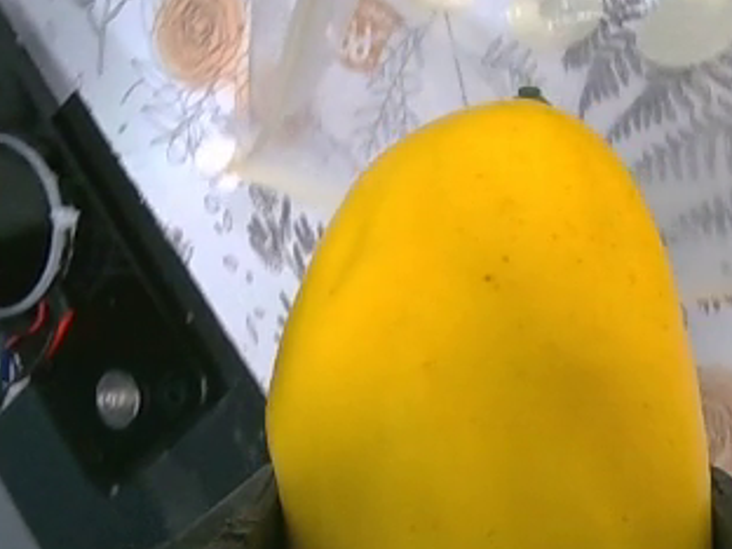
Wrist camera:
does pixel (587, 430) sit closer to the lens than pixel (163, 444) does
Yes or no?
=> Yes
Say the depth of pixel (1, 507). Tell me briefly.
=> Measured from the camera, pixel (1, 507) is 38.7 centimeters away.
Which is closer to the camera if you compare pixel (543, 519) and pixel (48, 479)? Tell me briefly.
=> Of pixel (543, 519) and pixel (48, 479), nearest the camera position is pixel (543, 519).
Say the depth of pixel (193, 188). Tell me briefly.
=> Looking through the camera, pixel (193, 188) is about 33.5 centimeters away.
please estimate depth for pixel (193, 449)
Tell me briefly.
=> Seen from the camera, pixel (193, 449) lies at a depth of 33.5 centimeters.
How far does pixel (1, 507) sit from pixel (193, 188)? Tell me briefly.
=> The distance separating pixel (193, 188) and pixel (1, 507) is roughly 16.0 centimeters.
